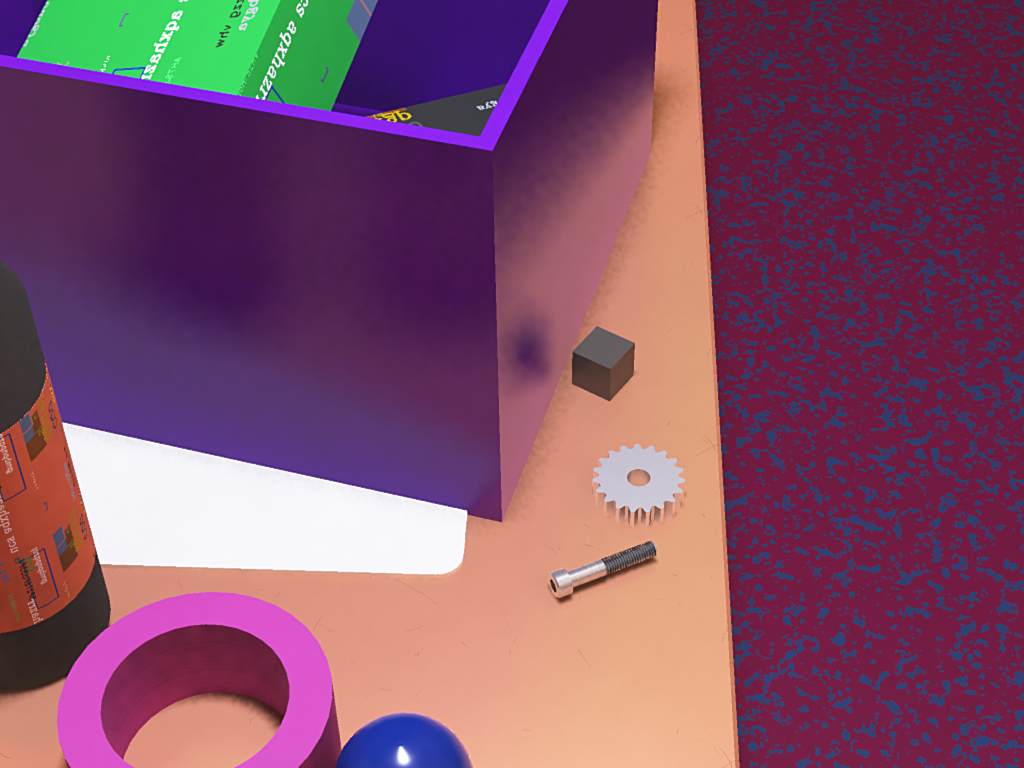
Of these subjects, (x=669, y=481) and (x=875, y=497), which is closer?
(x=669, y=481)

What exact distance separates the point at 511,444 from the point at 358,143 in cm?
18.5

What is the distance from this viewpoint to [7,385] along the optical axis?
678 millimetres

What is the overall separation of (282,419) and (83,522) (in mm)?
120

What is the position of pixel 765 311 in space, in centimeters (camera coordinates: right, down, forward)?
(29.3, -8.4, 207.4)

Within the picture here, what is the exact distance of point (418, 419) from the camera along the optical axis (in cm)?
82.1

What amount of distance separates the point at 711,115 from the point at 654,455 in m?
1.539

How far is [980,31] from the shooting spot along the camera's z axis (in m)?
2.478

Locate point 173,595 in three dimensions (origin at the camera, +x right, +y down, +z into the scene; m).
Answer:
(-0.156, 0.097, 0.825)

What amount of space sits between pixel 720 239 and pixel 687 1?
3.302 ft

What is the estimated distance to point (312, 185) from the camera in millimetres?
741

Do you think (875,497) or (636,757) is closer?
(636,757)

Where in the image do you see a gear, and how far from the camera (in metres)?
(638, 498), 0.850 metres

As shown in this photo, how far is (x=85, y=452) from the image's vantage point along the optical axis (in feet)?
2.909

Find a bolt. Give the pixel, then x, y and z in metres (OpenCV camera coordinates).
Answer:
[598,568], at (0.040, 0.084, 0.821)

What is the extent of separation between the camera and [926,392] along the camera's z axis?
77.81 inches

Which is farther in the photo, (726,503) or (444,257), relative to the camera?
(726,503)

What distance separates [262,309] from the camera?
80.1cm

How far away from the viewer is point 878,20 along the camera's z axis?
98.44 inches
